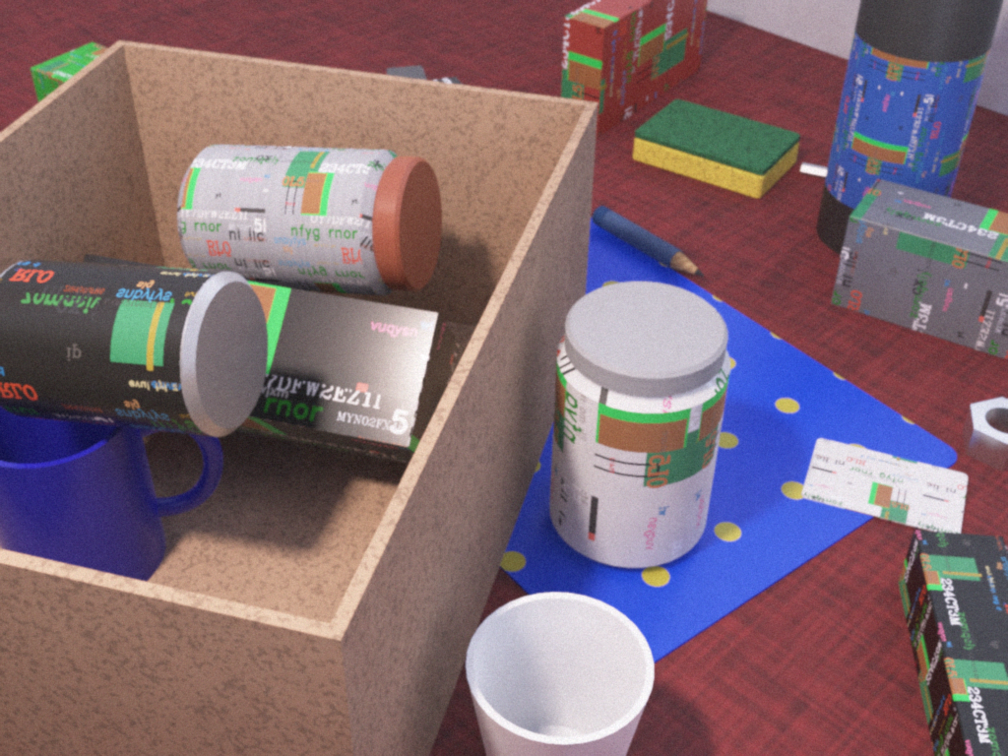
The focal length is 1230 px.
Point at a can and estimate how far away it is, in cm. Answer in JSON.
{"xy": [131, 346], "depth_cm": 52.0}
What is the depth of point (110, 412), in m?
0.539
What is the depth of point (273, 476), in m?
0.693
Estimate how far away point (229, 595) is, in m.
0.624
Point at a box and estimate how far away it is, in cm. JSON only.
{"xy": [630, 53], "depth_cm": 101.6}
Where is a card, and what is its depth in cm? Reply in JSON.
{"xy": [886, 486], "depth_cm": 69.5}
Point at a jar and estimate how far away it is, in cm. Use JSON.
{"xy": [637, 422], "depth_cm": 57.7}
